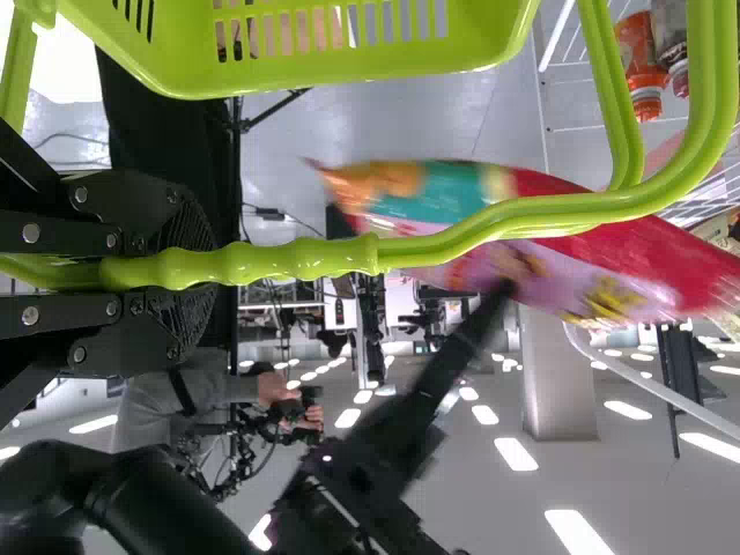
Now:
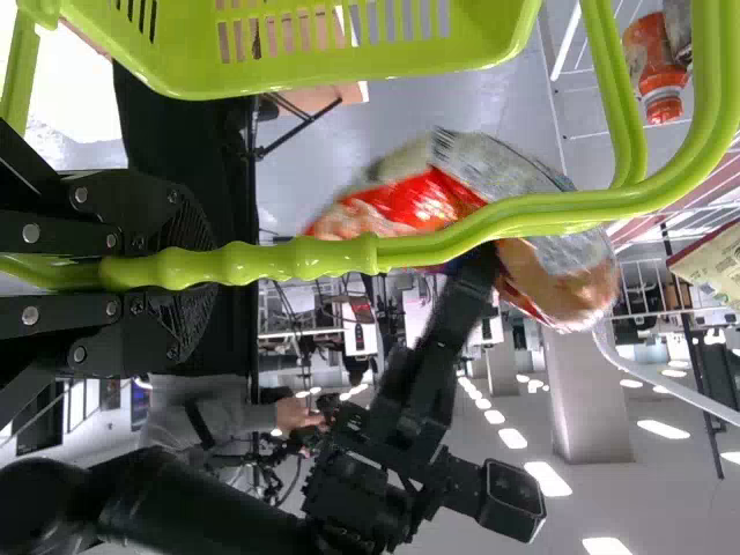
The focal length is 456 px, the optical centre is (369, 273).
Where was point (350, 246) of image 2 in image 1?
moved
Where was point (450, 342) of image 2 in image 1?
moved
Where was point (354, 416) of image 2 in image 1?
moved
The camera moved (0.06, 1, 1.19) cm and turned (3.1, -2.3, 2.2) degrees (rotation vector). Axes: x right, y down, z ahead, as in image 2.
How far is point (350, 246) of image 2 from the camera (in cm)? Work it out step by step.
Same point in image 1: it moved, so can't triangulate
Estimated depth ~ 13.9 cm
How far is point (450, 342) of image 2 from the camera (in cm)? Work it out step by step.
Same point in image 1: it moved, so can't triangulate
Estimated depth ~ 29.4 cm
